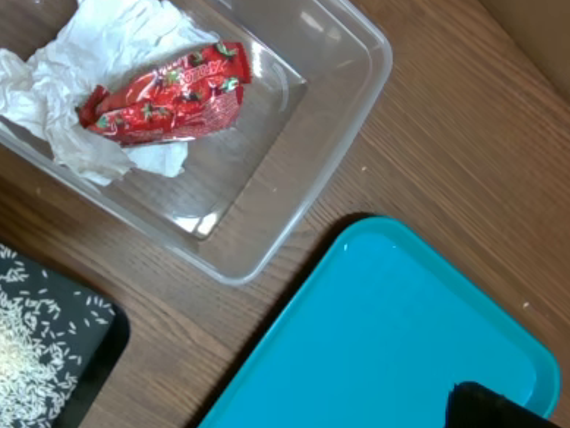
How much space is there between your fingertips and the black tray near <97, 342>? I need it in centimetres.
approx. 29.4 centimeters
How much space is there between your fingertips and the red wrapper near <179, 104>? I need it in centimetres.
approx. 24.3 centimeters
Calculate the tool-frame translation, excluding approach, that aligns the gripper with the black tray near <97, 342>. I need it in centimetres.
left: 9.7 centimeters, down: 16.7 centimeters
